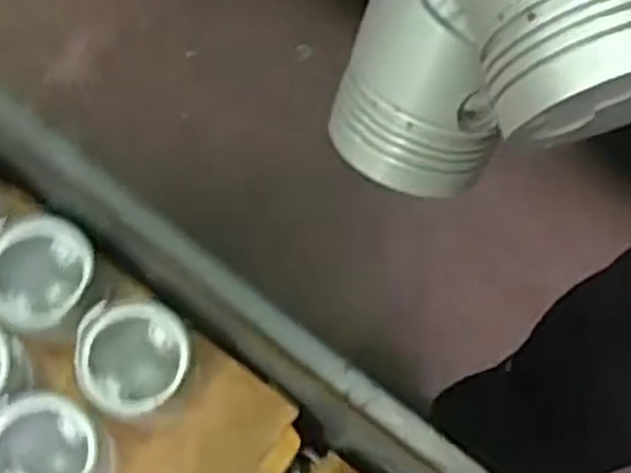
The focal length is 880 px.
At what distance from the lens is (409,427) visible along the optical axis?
0.549 m

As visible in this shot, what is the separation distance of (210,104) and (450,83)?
3.311 ft

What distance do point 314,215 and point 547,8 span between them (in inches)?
38.92

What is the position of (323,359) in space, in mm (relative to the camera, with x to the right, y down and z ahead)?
(5, 81, 571)

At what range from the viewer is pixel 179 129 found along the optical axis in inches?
53.70

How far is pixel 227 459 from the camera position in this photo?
71.4cm

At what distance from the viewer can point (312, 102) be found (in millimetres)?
1401

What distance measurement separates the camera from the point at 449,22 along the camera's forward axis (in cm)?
39.3

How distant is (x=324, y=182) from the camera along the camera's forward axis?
1.340 m

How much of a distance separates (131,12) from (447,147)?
1.073 metres

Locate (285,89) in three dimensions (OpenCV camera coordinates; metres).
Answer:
(-0.046, -0.223, 1.402)

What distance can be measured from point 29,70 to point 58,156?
0.792 metres

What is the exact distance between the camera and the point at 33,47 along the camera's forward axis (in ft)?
4.486

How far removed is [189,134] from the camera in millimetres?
1362

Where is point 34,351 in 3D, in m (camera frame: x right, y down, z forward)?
(-0.228, 0.094, 0.705)

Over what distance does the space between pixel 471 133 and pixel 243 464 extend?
0.396 meters

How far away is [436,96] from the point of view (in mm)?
410
